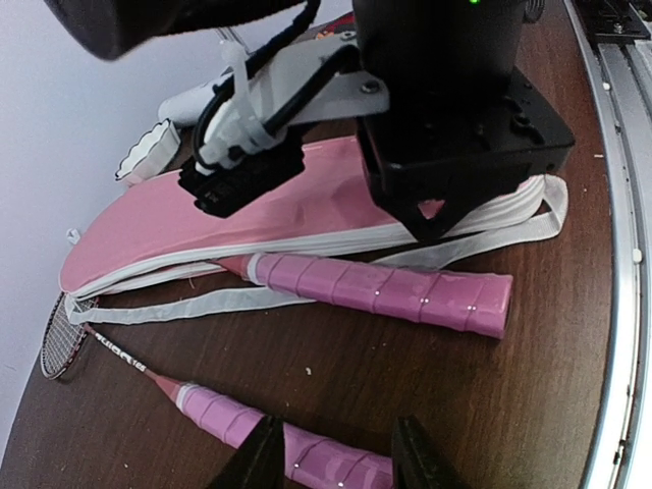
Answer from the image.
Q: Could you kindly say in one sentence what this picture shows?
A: It shows a robot's view of badminton rackets and a racket bag on a wooden surface, with robot hardware overhead.
Q: The spot at pixel (110, 426) — depth?
A: around 9.7 inches
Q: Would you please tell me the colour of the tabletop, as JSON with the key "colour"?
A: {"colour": "dark brown"}
Q: Judging by depth only, is the white strap at (195, 304) nearer to the viewer than the spot at pixel (330, 437)?
A: no
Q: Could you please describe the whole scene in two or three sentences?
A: Two badminton rackets with wrapped grips lie on a dark brown wooden surface, along with a pink racket bag trimmed in white. Black robot hardware with cables hangs over the bag, and the dark tips of a gripper show at the bottom edge. A metal rail runs along the right side, and a white bowl sits near a pale wall on the left.
Q: Which is farther from the spot the photo was taken from, the spot at pixel (374, 79) or the spot at pixel (549, 89)?
A: the spot at pixel (549, 89)
